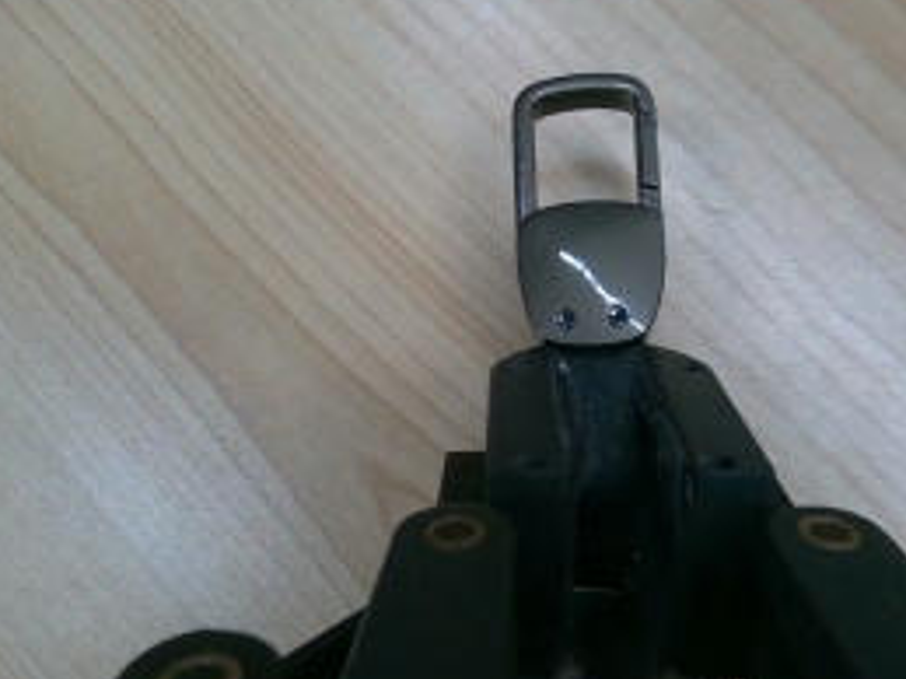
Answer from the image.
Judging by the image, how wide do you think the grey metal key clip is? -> I'd estimate 1.6 cm.
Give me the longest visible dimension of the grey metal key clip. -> Roughly 3.2 cm.
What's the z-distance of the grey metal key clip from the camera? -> The grey metal key clip sits about 8.7 cm away.
